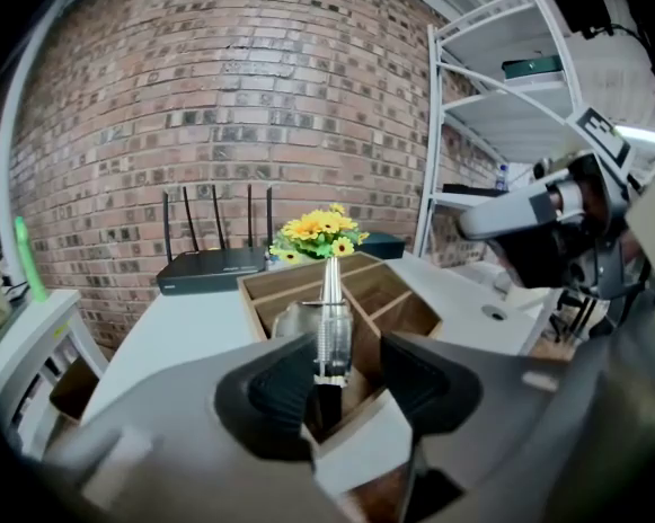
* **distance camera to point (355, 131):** 50.5 centimetres
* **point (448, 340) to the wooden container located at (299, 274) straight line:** 26.5 centimetres
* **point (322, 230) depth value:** 29.1 centimetres
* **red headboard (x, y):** red headboard not visible
